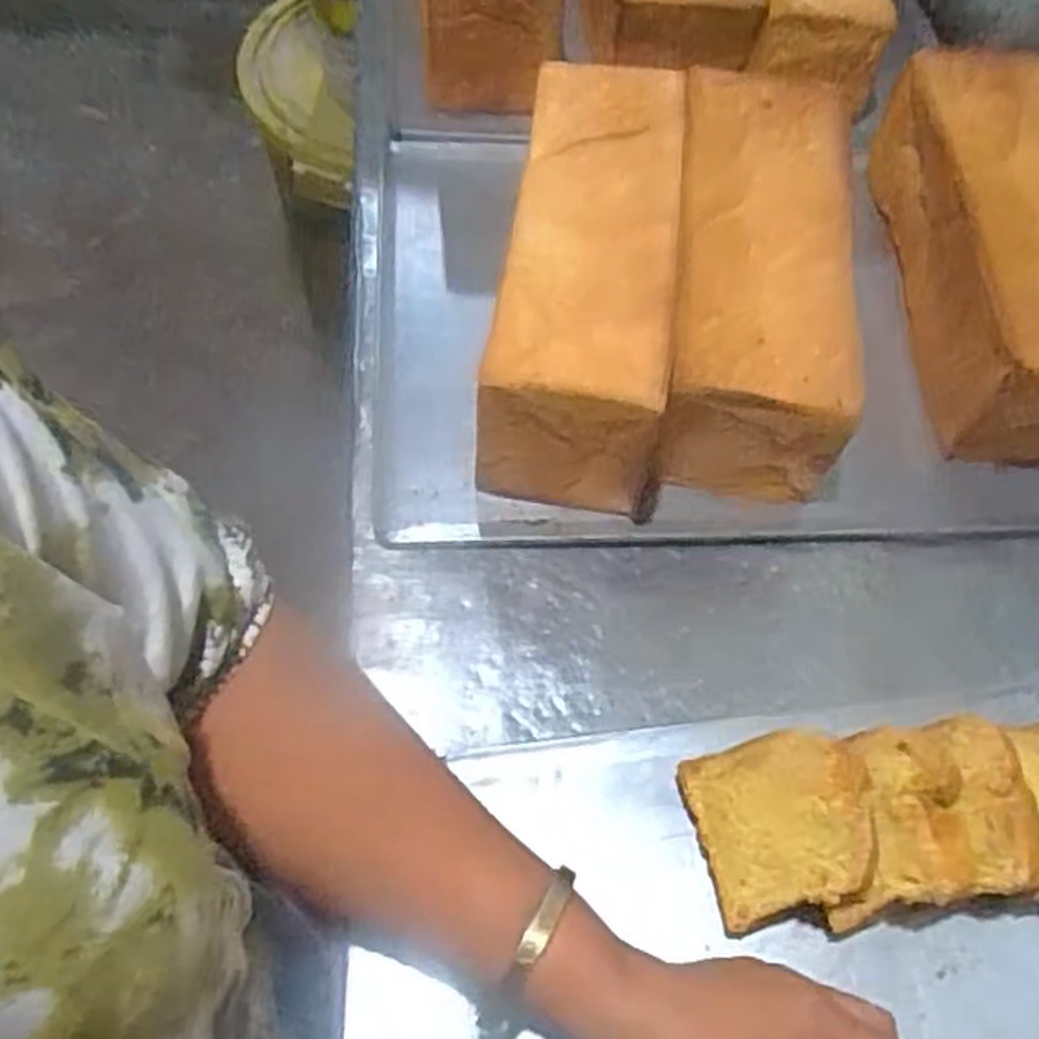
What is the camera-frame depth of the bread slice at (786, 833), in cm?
41.9
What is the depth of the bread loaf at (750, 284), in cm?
58.4
